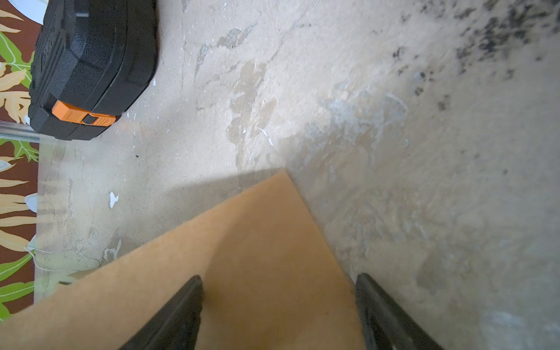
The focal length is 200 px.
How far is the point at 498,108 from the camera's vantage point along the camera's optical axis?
3.03 inches

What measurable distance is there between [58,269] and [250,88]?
1.888 ft

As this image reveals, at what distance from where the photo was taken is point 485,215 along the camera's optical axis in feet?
0.25

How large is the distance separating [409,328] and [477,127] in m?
0.08

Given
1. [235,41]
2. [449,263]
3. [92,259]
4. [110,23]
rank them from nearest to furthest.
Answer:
[449,263] → [235,41] → [110,23] → [92,259]

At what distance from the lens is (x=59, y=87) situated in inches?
7.94

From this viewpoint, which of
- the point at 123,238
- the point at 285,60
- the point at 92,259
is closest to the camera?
the point at 285,60

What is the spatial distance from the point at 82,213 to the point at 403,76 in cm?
49.0

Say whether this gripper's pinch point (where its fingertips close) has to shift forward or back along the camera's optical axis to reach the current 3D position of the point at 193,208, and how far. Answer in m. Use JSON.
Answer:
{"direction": "forward", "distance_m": 0.081}

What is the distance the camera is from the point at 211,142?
0.17 metres

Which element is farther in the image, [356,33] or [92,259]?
[92,259]

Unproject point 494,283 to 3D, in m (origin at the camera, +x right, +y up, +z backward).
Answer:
(0.083, -0.039, -0.075)

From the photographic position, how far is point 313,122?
0.12 meters

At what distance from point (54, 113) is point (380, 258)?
1.190 ft

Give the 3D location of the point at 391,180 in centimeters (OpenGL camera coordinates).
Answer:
(5.5, -0.3, -9.5)

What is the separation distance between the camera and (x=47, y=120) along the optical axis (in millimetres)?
243

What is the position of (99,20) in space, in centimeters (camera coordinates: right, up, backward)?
(-16.1, 12.9, -17.5)

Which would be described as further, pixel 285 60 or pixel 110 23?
pixel 110 23

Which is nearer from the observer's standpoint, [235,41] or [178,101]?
[235,41]

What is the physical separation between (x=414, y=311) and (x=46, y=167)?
81.3 centimetres

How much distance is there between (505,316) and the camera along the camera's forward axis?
0.07 meters

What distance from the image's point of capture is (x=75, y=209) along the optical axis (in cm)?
36.7

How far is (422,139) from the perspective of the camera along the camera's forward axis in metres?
0.09

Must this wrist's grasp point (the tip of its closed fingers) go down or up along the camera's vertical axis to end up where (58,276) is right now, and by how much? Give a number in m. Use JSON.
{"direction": "down", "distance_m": 0.150}

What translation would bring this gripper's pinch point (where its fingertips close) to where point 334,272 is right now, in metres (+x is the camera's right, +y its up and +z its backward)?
(0.029, 0.002, -0.009)

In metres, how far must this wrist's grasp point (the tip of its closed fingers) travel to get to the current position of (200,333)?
0.04

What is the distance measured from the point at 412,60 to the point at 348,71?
0.03 meters
